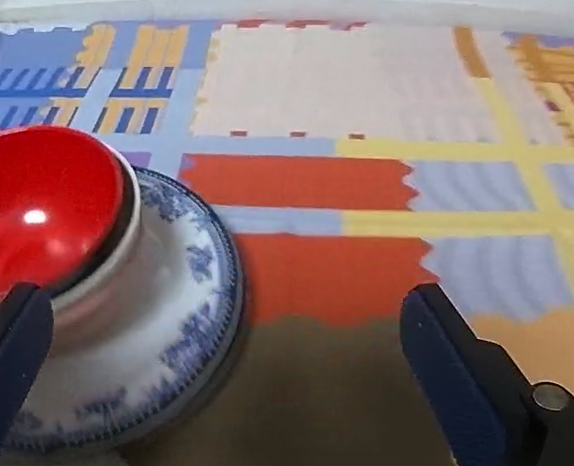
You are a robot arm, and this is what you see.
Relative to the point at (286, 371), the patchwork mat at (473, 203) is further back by 9 centimetres.
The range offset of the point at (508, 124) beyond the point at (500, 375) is 36 centimetres.
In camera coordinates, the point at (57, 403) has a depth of 24 centimetres.
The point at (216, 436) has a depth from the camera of 25 centimetres.
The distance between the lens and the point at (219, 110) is 45 centimetres.
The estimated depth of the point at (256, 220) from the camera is 36 centimetres.
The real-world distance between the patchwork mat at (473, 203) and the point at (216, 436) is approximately 25 centimetres.
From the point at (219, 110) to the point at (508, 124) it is 27 centimetres.
